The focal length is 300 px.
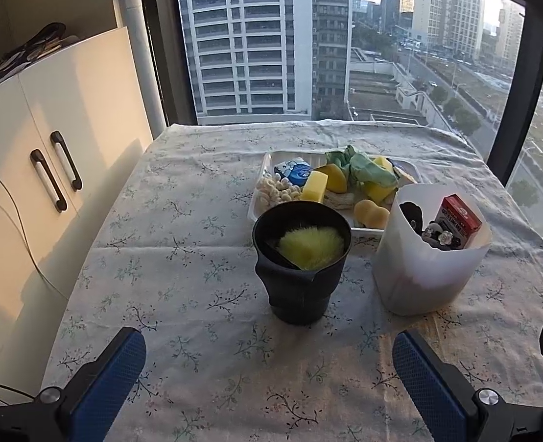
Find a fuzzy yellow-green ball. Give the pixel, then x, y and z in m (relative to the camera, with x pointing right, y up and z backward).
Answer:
[310,247], at (0.036, -0.025, -0.277)

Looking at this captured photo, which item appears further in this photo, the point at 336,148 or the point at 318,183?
the point at 336,148

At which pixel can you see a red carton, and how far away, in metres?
(459,222), 0.287 metres

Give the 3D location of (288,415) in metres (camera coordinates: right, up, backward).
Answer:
(0.017, -0.184, -0.246)

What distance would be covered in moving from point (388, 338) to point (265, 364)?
0.455 ft

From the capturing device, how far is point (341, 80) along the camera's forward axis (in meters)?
0.88

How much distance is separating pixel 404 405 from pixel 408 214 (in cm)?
20.7

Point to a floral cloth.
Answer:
(250,423)

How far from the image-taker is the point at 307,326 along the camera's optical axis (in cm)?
31.9

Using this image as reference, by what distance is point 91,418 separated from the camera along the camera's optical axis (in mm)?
62

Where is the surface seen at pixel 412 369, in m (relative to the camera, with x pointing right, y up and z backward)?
(0.051, -0.052, -0.091)

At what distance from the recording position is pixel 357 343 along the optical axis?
30.1 cm

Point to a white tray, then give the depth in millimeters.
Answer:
(265,167), 504 millimeters

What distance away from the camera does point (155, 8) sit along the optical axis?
0.61 m

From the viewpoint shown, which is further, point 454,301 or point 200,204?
point 200,204

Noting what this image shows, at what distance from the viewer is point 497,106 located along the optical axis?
2.581 ft

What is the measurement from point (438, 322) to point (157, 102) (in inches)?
35.70

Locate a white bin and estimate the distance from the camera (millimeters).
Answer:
(426, 276), 264 millimeters

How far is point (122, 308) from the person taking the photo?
339 millimetres

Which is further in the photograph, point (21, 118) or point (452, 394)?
point (21, 118)

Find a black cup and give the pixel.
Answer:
[301,271]

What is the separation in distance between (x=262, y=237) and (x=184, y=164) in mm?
364

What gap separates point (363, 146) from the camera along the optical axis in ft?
1.99
